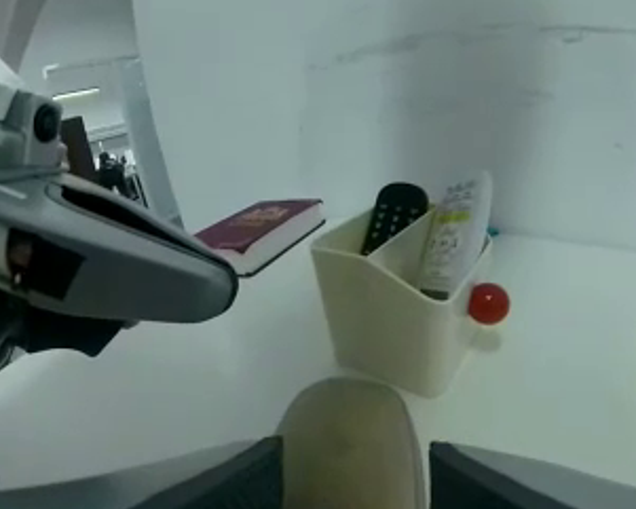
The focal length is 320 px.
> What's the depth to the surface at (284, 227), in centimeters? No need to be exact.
49 cm
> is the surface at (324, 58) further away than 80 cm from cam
no
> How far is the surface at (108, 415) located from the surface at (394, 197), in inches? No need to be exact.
13 in
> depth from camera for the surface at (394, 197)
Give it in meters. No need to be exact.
0.27 m
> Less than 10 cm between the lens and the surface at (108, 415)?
no
